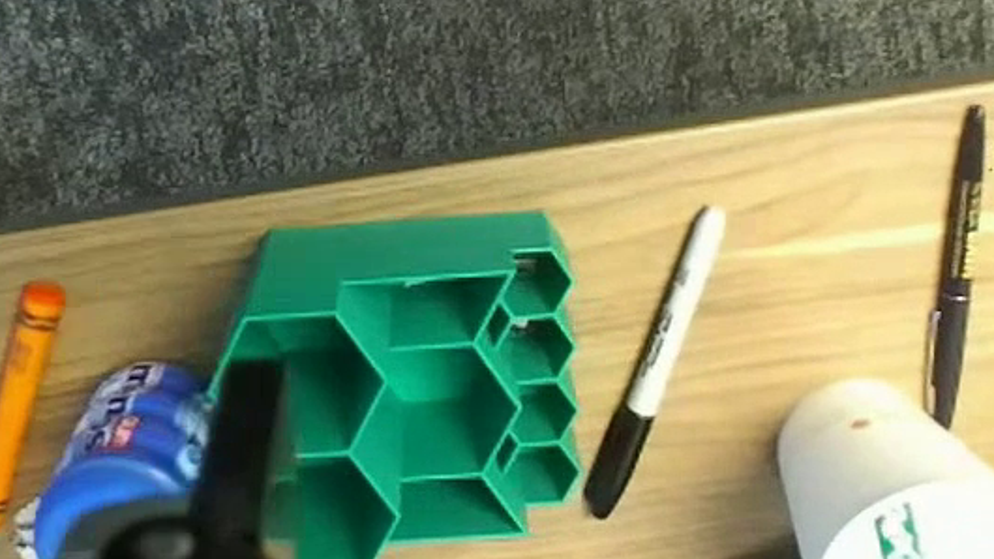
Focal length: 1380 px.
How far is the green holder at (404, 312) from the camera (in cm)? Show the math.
True size ≈ 12.0 cm
Opposite edges: (387, 221), (408, 543)
Apparent size = sqrt((408 - 387)^2 + (543 - 221)^2) = 323 px
Distance from the camera = focal length * true size / apparent size = 1380 * 12.0 / 323 = 51.3 cm
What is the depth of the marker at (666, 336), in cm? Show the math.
True size ≈ 13.6 cm
Opposite edges: (592, 515), (719, 212)
Apparent size = sqrt((719 - 592)^2 + (515 - 212)^2) = 329 px
Distance from the camera = focal length * true size / apparent size = 1380 * 13.6 / 329 = 57.0 cm
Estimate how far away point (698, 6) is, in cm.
126.7
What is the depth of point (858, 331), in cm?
54.9
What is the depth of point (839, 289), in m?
0.54
